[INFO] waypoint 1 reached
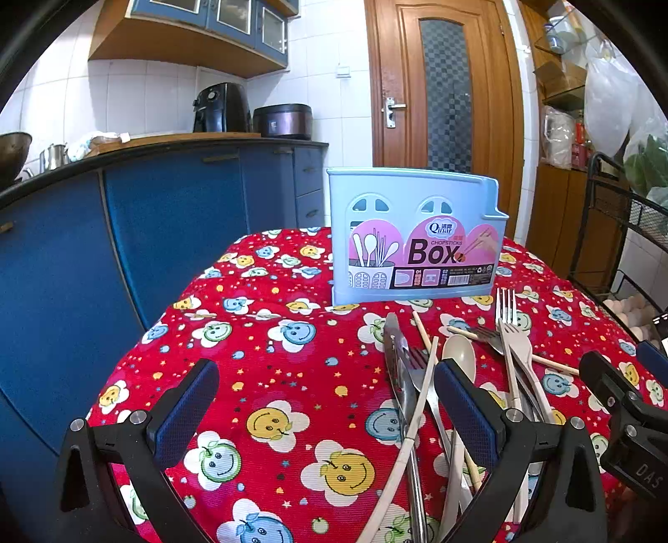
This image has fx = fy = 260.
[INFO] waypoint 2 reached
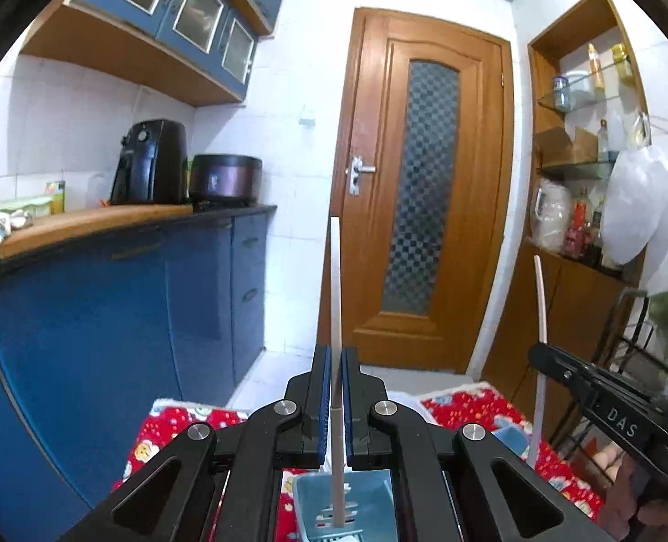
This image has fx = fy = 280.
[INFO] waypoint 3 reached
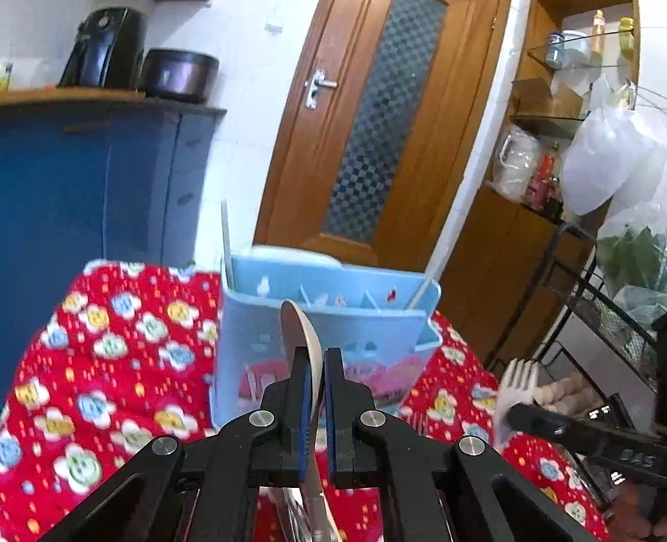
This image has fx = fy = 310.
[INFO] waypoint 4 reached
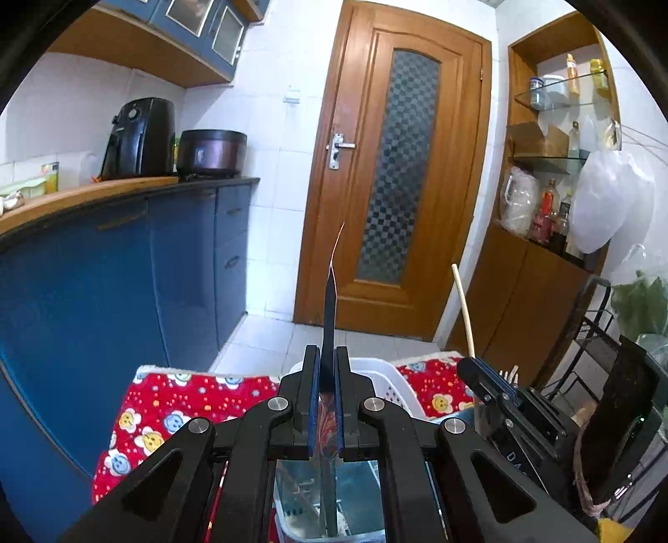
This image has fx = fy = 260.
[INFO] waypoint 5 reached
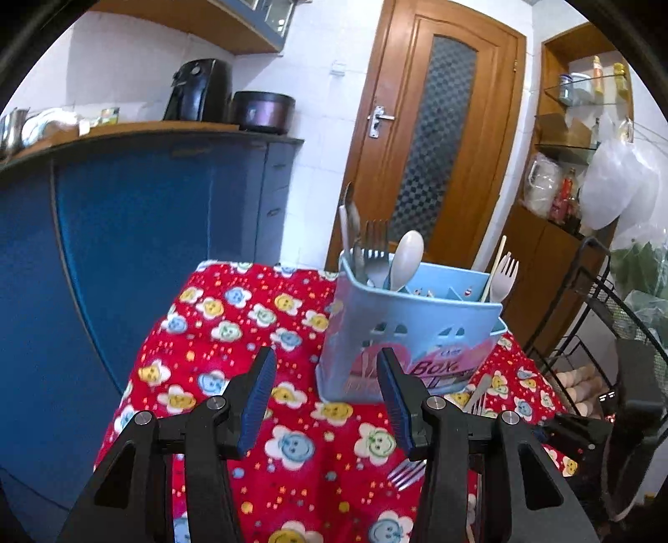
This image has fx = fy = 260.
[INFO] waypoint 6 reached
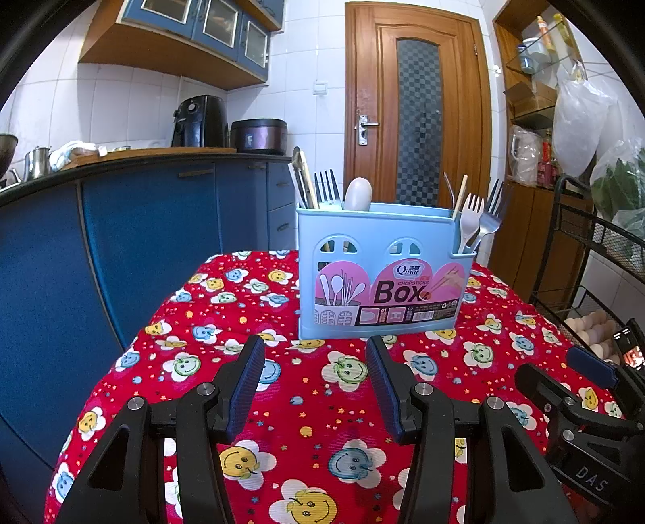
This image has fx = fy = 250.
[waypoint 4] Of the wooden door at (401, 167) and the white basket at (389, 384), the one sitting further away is the wooden door.
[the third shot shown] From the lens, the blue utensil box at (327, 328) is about 20 centimeters away.
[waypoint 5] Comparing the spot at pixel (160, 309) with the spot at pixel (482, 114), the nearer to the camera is the spot at pixel (160, 309).
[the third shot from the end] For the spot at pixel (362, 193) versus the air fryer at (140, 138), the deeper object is the spot at pixel (362, 193).
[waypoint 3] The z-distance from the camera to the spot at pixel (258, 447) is 6 centimeters.
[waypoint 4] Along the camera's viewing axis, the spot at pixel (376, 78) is 93 centimeters out.
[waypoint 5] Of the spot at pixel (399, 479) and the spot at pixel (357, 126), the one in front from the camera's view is the spot at pixel (399, 479).
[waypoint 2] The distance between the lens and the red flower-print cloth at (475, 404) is 38 centimeters.
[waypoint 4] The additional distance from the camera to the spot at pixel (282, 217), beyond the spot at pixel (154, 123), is 72 centimeters.
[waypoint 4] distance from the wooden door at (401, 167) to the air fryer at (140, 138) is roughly 111 centimeters
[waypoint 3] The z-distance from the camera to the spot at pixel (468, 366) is 42 centimeters.
